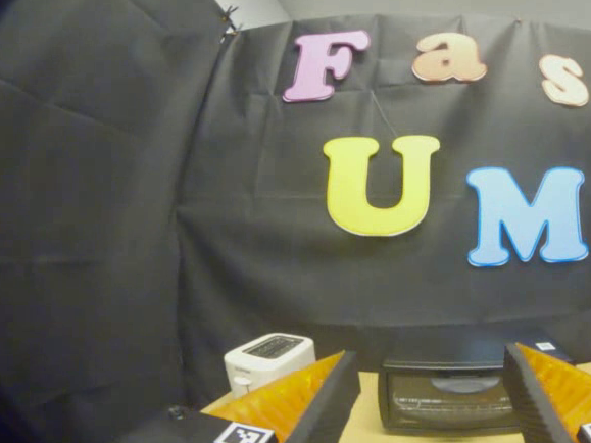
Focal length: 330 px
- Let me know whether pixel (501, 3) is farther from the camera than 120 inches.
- No
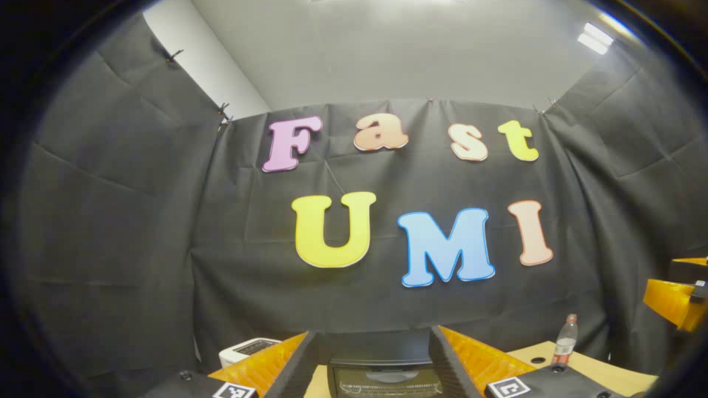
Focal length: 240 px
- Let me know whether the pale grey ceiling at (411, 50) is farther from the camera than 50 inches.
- Yes
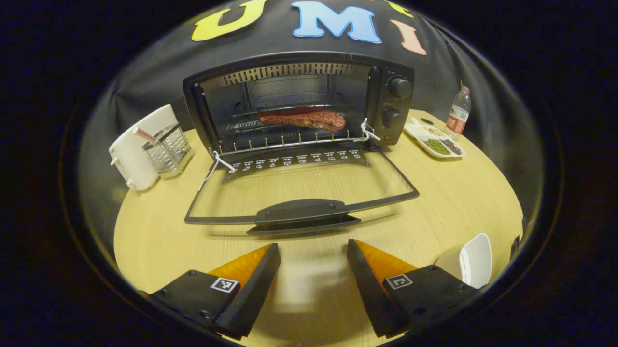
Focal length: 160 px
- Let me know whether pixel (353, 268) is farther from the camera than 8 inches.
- No
